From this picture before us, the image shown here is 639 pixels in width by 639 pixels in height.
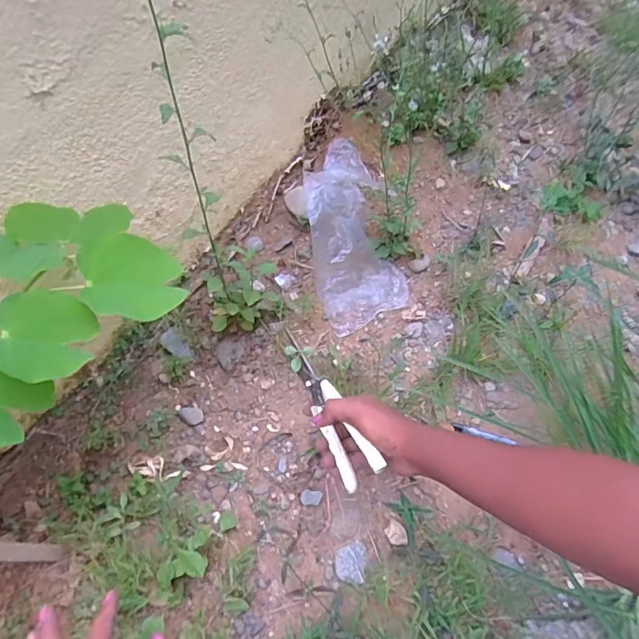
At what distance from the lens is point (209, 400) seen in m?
0.579

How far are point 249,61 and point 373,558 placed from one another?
0.609 m

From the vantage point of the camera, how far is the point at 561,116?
34.30 inches

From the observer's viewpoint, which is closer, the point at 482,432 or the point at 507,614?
the point at 507,614

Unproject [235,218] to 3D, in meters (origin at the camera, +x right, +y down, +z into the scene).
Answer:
(-0.125, -0.149, 0.680)

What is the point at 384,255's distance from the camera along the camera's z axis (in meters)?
0.679

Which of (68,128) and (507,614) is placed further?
(507,614)

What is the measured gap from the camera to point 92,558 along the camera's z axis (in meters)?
0.462

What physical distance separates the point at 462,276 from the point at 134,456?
0.496m

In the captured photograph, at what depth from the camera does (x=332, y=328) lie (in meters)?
0.630

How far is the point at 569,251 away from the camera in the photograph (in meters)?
0.714

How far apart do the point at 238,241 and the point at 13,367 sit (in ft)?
1.411

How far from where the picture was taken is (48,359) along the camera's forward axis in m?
0.299

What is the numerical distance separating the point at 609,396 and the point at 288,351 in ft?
1.154

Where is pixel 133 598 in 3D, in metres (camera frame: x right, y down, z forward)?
(-0.181, 0.272, 0.447)

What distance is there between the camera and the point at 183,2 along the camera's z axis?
0.464m

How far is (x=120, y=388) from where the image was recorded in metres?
0.563

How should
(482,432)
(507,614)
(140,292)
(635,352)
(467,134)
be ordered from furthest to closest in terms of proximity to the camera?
(467,134), (635,352), (482,432), (507,614), (140,292)

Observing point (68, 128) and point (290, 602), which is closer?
point (68, 128)

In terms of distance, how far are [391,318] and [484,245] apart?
199 mm

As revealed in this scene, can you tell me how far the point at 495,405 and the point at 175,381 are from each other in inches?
16.35

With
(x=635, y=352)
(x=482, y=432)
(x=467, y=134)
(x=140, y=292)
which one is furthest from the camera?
(x=467, y=134)

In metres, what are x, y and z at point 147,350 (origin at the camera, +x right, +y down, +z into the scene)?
(-0.223, 0.040, 0.598)
